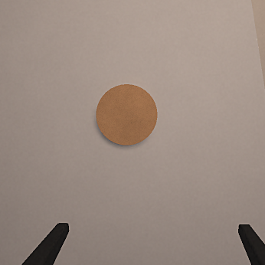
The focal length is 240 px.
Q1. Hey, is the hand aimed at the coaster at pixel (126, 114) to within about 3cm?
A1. Nope.

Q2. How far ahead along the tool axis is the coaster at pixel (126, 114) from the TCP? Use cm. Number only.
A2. 25.9

